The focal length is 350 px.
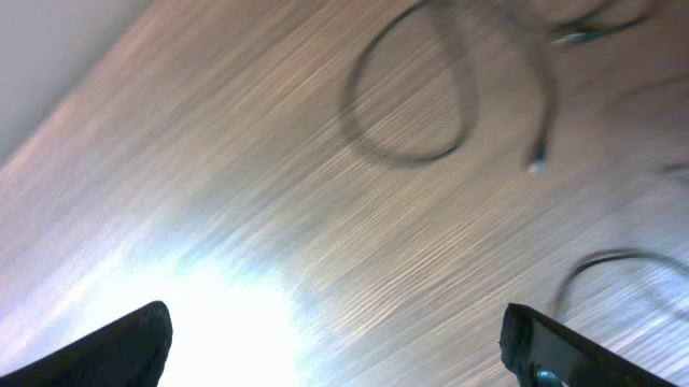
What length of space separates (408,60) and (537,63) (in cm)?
10.7

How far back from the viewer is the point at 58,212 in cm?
38.1

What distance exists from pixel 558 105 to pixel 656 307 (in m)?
0.173

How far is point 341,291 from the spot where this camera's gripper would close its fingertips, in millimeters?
227

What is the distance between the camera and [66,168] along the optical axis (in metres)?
0.381

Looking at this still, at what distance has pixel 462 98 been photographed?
0.301 meters

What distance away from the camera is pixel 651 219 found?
0.881 feet

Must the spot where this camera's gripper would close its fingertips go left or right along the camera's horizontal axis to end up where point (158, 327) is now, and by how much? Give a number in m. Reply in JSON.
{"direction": "left", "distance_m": 0.046}

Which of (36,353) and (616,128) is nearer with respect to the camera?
(616,128)

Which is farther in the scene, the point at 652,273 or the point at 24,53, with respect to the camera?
the point at 24,53

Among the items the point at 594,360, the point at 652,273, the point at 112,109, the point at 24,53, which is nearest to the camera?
the point at 594,360

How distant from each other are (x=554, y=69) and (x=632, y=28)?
6.4 cm

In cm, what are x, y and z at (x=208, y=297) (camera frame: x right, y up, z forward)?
(-13.0, -10.3, 34.1)

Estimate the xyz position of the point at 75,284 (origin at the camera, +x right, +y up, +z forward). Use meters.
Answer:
(-0.286, -0.099, 0.373)

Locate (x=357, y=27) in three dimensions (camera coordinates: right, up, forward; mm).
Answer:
(16, 153, 322)

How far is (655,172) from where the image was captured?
0.269 metres

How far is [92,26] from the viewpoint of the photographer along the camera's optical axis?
34.1cm

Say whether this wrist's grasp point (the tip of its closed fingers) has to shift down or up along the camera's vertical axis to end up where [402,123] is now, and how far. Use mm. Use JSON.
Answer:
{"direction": "up", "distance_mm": 97}

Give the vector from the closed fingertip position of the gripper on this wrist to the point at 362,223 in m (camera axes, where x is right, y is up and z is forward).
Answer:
(0.019, 0.007, 0.219)

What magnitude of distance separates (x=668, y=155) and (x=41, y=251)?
60.5 cm

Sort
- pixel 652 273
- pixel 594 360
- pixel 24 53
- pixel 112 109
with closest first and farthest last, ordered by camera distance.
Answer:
pixel 594 360, pixel 652 273, pixel 24 53, pixel 112 109

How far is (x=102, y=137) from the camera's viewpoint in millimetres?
373

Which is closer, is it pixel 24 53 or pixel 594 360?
pixel 594 360

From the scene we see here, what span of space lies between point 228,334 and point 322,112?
0.231 meters

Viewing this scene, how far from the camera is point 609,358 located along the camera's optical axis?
0.211 ft

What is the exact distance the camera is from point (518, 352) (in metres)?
0.089
